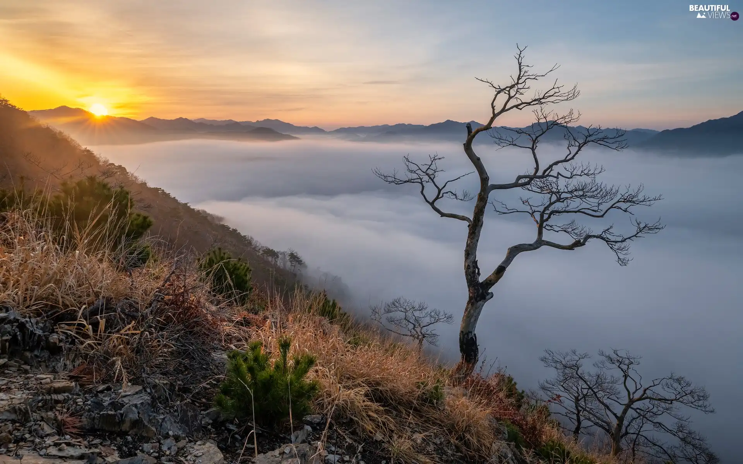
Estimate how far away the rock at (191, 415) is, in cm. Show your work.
Edge pixels: (185, 401), (190, 434)
Real size ≈ 22.2 cm
Size in the image = √((190 − 185)² + (434 − 401)²) = 33 px
Focal length ≈ 400 px
Distance from the camera = focal length × real size / size in the image = 400 × 22.2 / 33 = 269.1 cm
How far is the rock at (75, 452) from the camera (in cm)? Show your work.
Edge pixels: (48, 447), (97, 454)
Real size ≈ 24.8 cm
Size in the image = √((97 − 48)² + (454 − 447)²) = 49 px
Distance from the camera = focal length × real size / size in the image = 400 × 24.8 / 49 = 202.4 cm
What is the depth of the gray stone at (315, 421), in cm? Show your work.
Edge pixels: (302, 421), (324, 420)
Real size ≈ 16.9 cm
Size in the image = √((324 − 302)² + (421 − 420)²) = 22 px
Distance from the camera = focal length × real size / size in the image = 400 × 16.9 / 22 = 307.3 cm
